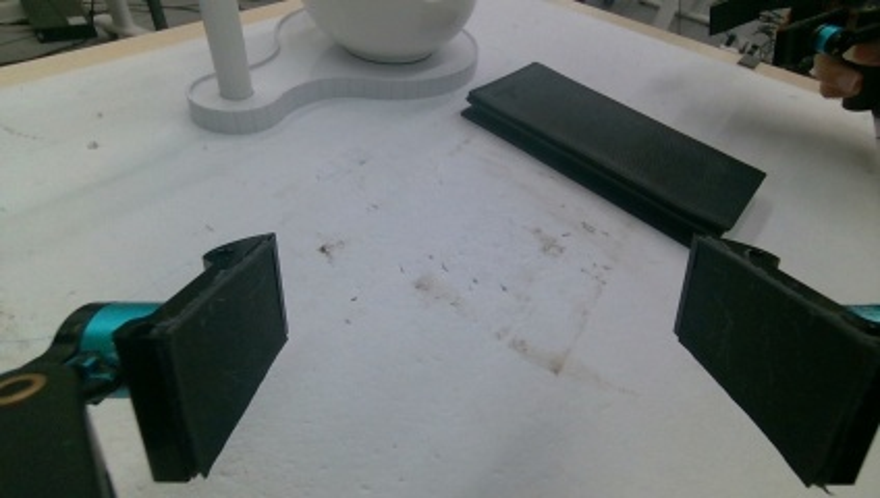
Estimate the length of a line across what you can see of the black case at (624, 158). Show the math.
True size ≈ 18.3 cm
Edges: (481, 87), (737, 215)
Apparent size = √((737 - 481)² + (215 - 87)²) = 286 px
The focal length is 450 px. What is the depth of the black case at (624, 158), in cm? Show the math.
Depth = focal length · true size / apparent size = 450 · 18.3 / 286 = 28.8 cm
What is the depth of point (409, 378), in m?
0.18
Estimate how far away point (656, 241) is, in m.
0.26
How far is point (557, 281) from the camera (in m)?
0.23
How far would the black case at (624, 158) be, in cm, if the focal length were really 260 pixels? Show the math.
Depth = focal length · true size / apparent size = 260 · 18.3 / 286 = 16.6 cm
